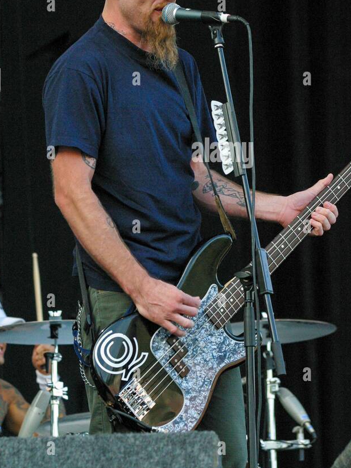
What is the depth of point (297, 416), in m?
4.441
